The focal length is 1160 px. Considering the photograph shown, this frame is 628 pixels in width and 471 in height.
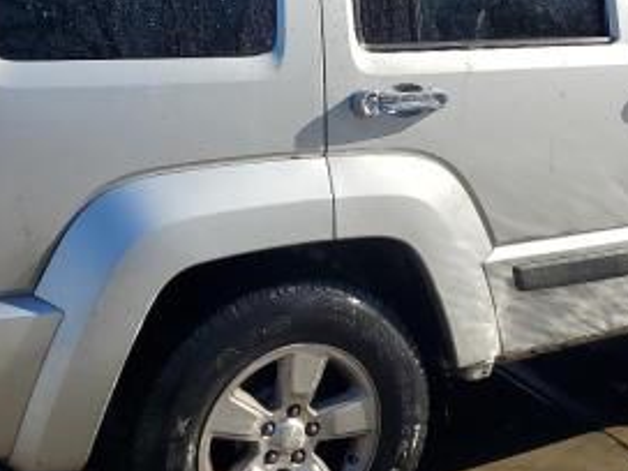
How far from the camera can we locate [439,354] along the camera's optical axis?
3.16m

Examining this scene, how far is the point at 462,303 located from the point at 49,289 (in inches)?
41.9

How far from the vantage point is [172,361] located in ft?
8.85

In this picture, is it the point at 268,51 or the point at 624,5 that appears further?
the point at 624,5

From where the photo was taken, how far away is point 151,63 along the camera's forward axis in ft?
8.48

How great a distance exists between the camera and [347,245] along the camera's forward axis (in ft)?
9.61

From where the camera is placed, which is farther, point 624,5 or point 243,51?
point 624,5

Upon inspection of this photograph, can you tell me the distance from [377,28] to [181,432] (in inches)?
42.2

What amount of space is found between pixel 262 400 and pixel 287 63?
835 mm

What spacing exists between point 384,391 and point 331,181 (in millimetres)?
578

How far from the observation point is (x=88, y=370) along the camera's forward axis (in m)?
2.60

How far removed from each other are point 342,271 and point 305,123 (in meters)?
0.44

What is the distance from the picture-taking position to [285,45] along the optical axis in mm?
2699

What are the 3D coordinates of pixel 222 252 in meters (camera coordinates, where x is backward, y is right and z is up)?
(-2.63, -0.20, -0.04)

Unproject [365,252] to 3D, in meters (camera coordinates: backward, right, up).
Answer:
(-2.97, 0.13, -0.04)

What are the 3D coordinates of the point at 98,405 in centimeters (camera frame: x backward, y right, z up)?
(-265, -48, -37)

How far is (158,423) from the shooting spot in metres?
2.71

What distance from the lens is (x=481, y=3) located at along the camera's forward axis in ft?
9.90

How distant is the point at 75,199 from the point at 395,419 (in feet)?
3.30

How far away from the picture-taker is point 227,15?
8.78 feet
